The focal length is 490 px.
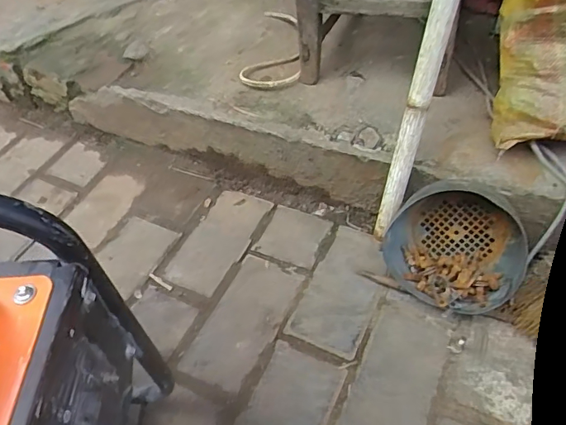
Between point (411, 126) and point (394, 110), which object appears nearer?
point (411, 126)

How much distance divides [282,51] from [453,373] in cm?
69.6

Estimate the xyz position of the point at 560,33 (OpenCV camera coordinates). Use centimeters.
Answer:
(38.5, -24.8, 67.5)

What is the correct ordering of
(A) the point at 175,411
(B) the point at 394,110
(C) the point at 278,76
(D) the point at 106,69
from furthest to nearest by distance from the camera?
(D) the point at 106,69, (C) the point at 278,76, (B) the point at 394,110, (A) the point at 175,411

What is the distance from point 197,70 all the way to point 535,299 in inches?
30.16

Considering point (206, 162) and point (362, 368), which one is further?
point (206, 162)

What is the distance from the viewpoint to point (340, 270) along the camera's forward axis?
2.758 ft

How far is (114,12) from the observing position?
123.7 centimetres

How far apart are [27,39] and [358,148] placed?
2.901ft

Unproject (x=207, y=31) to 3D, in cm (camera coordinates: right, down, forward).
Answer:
(-16.9, -40.5, 109.2)

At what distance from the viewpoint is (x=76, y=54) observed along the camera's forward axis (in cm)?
112.6

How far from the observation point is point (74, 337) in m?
0.393

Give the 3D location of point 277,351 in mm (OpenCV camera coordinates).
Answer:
(-9, 215, 753)

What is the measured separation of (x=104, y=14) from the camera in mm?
1232

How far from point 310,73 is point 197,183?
317 mm

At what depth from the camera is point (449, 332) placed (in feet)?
2.482

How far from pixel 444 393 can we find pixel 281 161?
0.479m

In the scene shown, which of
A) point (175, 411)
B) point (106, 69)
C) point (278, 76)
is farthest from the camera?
point (106, 69)

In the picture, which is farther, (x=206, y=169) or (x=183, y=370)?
(x=206, y=169)

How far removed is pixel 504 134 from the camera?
741mm

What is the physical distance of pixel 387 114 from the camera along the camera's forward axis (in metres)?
0.845

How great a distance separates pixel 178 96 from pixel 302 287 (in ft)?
1.484

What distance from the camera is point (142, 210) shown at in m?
0.980
